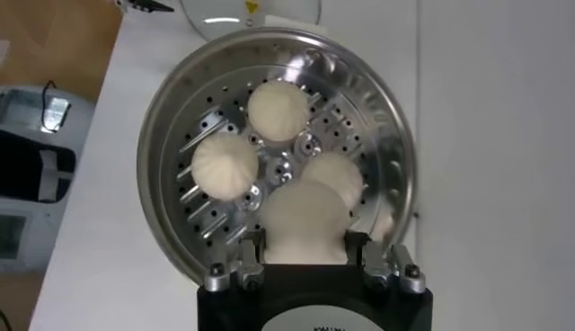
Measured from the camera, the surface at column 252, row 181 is 0.333 m away.
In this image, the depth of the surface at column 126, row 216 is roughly 0.463 m.
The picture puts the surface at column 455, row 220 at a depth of 0.484 m.
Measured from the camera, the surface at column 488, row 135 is 0.439 m away.
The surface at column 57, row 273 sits 0.427 m from the camera.
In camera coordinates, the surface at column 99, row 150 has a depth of 0.477 m.
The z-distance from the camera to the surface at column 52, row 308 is 0.417 m.
